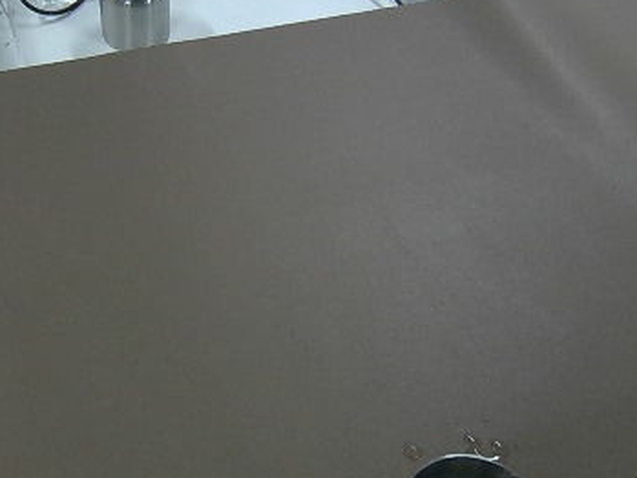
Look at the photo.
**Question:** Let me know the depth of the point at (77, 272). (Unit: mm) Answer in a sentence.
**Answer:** Seen from the camera, the point at (77, 272) lies at a depth of 430 mm.

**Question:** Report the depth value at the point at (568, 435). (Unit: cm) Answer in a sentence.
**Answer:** The z-distance from the camera to the point at (568, 435) is 40.8 cm.

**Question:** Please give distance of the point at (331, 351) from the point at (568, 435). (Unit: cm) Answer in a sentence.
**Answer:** A straight line from the point at (331, 351) to the point at (568, 435) would be 11.9 cm long.

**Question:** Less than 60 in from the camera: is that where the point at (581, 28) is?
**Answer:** yes

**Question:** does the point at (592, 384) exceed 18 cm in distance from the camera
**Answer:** yes

